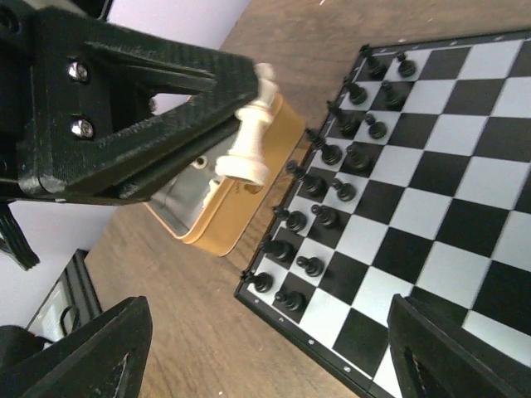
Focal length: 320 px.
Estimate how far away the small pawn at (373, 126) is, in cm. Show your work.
Real size ~ 2.0 cm
Opposite edges: (366, 121), (384, 135)
Apparent size = sqrt((384 - 366)**2 + (135 - 121)**2) = 23 px
Depth = focal length * real size / apparent size = 320 * 2.0 / 23 = 27.8 cm
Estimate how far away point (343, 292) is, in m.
0.234
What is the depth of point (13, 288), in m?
0.592
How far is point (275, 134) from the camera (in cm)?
33.1
